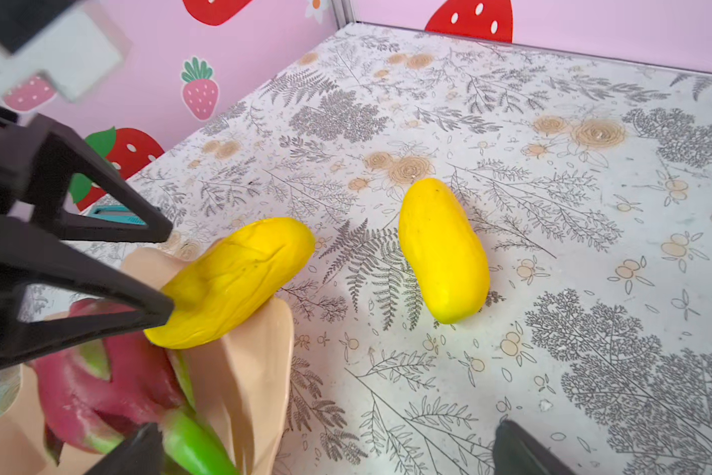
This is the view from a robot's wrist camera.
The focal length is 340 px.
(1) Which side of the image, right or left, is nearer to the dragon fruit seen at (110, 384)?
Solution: Left
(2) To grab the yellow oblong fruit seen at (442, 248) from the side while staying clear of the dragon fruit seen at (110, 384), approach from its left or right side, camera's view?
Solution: Right
